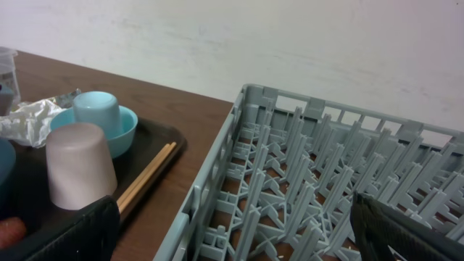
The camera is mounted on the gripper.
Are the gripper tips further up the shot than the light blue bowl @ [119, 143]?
no
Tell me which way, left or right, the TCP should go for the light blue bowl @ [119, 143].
left
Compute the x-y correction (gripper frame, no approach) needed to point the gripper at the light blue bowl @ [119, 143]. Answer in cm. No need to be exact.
left 16 cm, then down 9 cm
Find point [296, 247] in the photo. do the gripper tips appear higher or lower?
higher
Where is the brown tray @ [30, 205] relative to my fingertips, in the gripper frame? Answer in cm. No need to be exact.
left 23 cm, then down 12 cm, then forward 13 cm
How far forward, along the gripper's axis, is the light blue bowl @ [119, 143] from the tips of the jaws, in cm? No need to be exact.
23 cm
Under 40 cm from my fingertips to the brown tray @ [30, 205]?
yes
